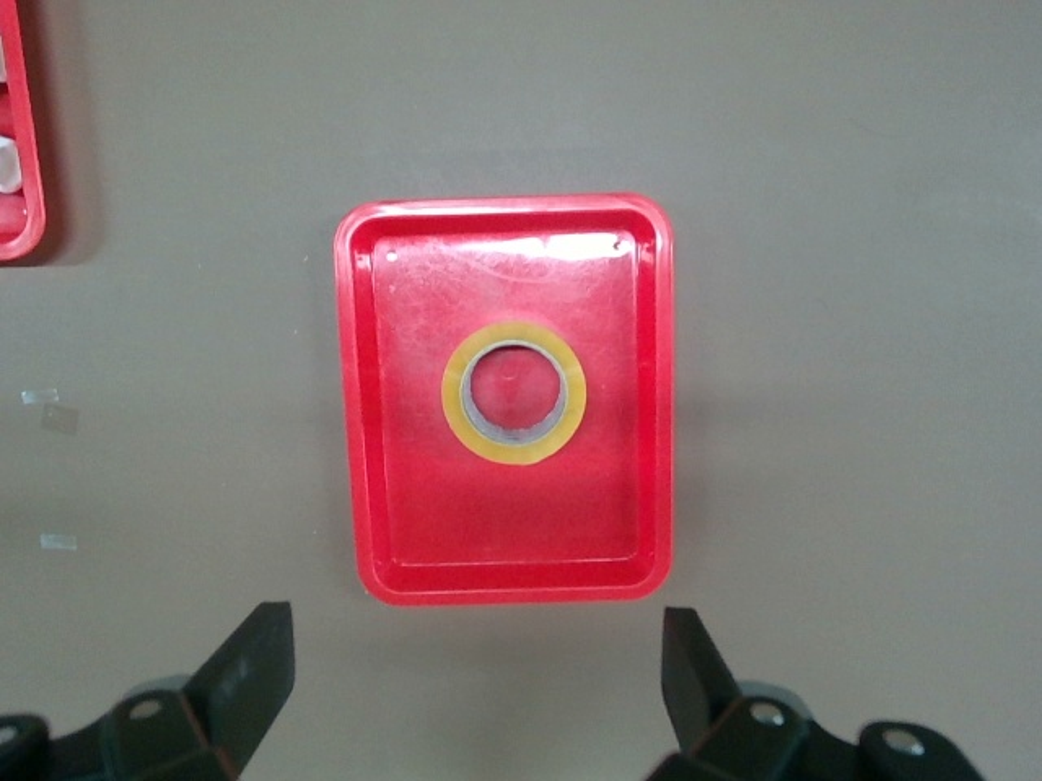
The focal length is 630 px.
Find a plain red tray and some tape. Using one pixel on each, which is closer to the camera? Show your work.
Plain red tray: pixel (461, 527), depth ≈ 55.1 cm
Tape: pixel (505, 446), depth ≈ 49.2 cm
Compare the depths: 49.2 < 55.1
Closer to the camera: tape
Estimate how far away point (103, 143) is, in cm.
50.7
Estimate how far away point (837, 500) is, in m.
0.546
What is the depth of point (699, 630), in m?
0.132
